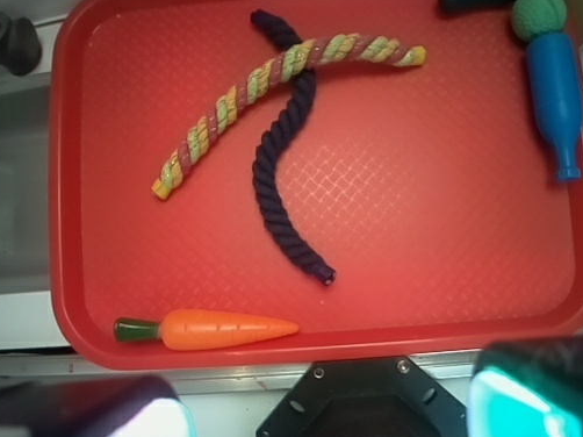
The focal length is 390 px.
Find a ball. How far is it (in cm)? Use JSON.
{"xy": [538, 12], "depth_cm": 26.9}
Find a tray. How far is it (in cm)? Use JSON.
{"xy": [447, 259], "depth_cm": 29.5}
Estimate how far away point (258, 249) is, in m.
0.294
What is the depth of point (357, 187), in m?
0.296
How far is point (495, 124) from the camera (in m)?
0.300
